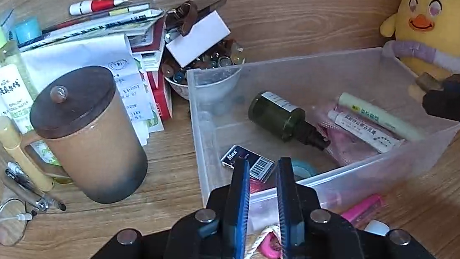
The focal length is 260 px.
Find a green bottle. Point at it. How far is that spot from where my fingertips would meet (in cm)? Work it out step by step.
Where the fingertips would meet: at (263, 168), depth ~ 13.1 cm
Green bottle: at (270, 111), depth ~ 27.2 cm
Ahead = object depth - fingertip depth = 27.2 - 13.1 = 14.1 cm
Right of the fingertips ~ 0.7 cm
Down from the fingertips ~ -2.4 cm
Distance = sqrt(ahead**2 + right**2 + down**2) = sqrt(14.1**2 + 0.7**2 + (-2.4)**2) = 14.3 cm
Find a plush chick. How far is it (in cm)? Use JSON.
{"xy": [433, 27], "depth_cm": 32.5}
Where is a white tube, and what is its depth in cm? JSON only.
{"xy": [365, 132], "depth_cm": 22.7}
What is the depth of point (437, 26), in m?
0.319
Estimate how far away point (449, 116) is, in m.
0.146
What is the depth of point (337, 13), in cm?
40.8
